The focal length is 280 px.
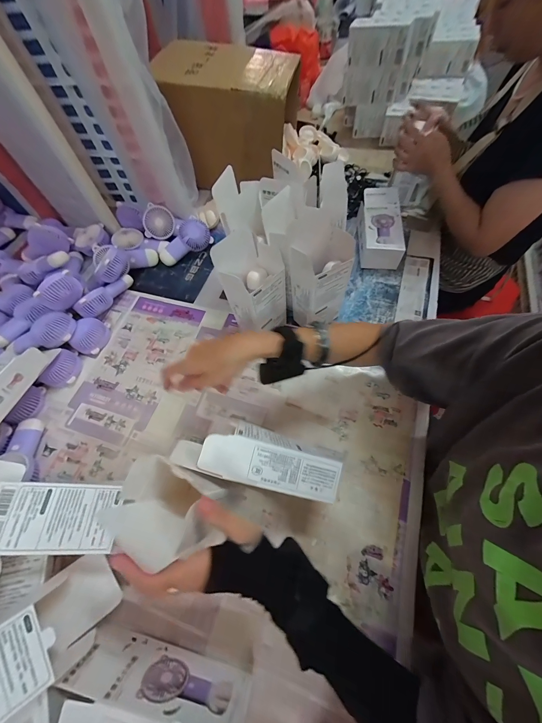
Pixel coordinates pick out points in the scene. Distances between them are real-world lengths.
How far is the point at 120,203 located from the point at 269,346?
0.63 meters

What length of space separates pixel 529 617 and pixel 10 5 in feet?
3.29

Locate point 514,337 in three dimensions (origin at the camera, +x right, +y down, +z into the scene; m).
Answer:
(0.225, -0.022, 0.258)

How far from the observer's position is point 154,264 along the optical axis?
2.259 feet

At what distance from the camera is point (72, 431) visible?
0.51 meters

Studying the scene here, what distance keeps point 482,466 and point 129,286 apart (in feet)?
2.34

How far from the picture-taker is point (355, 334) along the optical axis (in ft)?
1.31

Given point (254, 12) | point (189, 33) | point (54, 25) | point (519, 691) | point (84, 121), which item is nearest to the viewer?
point (519, 691)

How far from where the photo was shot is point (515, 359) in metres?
0.24

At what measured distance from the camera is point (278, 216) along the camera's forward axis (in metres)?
0.44

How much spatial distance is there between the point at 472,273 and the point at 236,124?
2.223ft

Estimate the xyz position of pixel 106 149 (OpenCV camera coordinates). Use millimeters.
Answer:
(-362, -467, 613)

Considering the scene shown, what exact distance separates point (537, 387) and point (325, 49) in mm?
1592

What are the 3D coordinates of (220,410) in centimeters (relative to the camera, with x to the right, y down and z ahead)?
(-9.3, 8.9, 51.0)

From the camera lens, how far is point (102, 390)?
1.797 feet

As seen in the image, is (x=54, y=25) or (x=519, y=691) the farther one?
(x=54, y=25)

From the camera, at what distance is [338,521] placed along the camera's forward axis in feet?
1.36

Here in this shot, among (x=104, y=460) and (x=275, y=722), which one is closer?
(x=275, y=722)

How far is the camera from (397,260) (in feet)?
2.02

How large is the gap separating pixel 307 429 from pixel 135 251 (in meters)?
0.57

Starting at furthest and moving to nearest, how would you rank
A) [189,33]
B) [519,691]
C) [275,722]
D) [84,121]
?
1. [189,33]
2. [84,121]
3. [275,722]
4. [519,691]

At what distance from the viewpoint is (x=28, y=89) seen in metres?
0.47

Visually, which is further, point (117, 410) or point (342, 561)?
point (117, 410)
